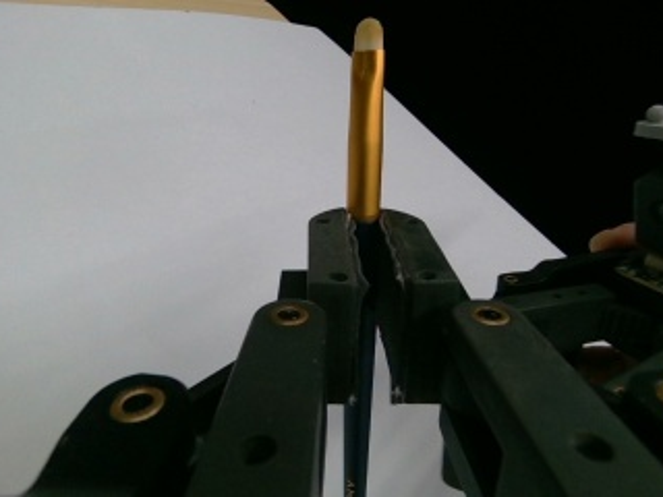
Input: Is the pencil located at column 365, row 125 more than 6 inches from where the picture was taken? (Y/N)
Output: N.
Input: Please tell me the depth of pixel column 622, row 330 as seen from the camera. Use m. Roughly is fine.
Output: 0.16 metres.
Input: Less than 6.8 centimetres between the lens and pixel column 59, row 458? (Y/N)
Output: Y.
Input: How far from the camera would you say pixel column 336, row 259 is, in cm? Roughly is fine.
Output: 9 centimetres.
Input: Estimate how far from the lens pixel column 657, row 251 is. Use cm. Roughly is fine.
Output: 15 centimetres.
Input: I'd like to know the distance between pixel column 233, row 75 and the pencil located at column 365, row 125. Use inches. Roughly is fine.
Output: 12 inches.
